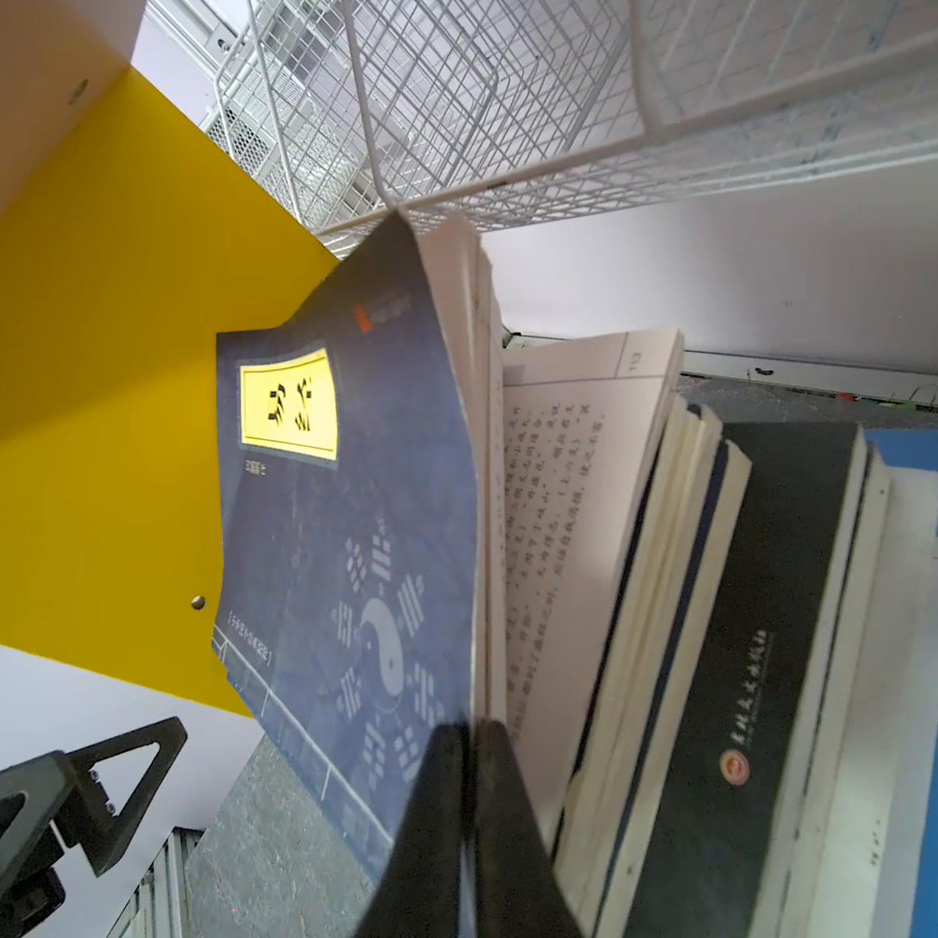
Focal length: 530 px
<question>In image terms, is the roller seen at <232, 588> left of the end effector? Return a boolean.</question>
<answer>There isn't a roller in this view.</answer>
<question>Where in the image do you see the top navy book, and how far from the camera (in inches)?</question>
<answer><346, 528>, 5.3 inches</answer>
